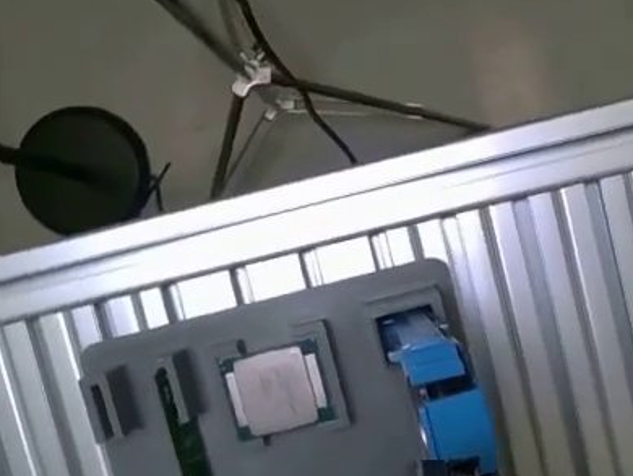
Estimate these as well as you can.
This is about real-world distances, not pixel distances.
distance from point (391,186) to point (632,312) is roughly 15.2 cm
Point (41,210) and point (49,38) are 31.9 cm apart.
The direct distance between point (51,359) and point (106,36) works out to 96.3 cm.
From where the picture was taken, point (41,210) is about 113.4 cm away.
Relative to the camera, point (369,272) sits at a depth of 35.4 cm.
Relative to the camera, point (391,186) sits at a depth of 35.7 cm.
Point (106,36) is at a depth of 120.8 cm.
